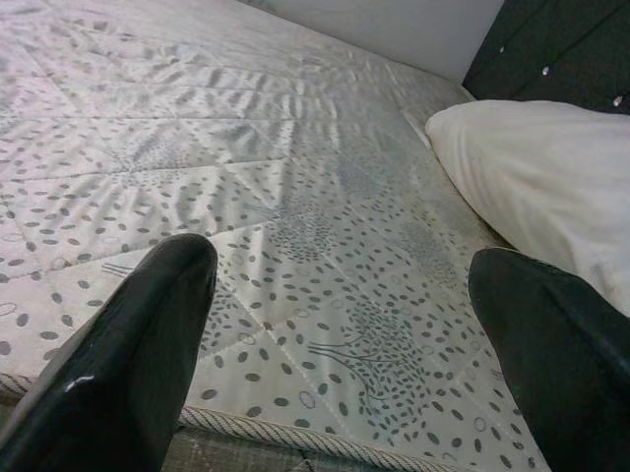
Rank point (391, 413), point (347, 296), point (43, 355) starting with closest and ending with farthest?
point (43, 355)
point (391, 413)
point (347, 296)

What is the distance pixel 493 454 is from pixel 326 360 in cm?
12.4

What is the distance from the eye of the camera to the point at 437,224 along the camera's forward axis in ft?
1.688

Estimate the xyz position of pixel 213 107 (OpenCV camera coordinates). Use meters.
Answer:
(-0.145, -0.177, 0.543)

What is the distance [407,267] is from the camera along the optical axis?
396 millimetres

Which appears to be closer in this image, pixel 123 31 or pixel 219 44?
pixel 123 31

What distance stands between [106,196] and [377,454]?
0.280 metres

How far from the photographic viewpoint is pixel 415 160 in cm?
67.6

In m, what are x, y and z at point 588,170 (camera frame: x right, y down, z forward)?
(0.266, -0.067, 0.396)

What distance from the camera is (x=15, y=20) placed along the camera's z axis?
0.555 meters

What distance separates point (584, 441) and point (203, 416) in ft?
0.641

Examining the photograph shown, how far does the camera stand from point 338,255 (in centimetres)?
36.9

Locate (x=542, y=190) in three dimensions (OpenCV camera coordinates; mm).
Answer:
(244, -52, 438)

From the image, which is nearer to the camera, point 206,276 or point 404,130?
point 206,276

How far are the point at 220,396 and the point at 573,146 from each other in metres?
0.437

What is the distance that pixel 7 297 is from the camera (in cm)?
23.2

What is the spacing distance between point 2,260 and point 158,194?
5.09 inches

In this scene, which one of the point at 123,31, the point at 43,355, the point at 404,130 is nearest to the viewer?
the point at 43,355

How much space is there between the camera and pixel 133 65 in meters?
0.568

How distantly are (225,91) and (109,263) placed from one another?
40.9cm

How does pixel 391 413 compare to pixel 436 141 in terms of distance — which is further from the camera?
pixel 436 141

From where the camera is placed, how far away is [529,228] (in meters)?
0.444

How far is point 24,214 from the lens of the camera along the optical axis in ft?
0.932
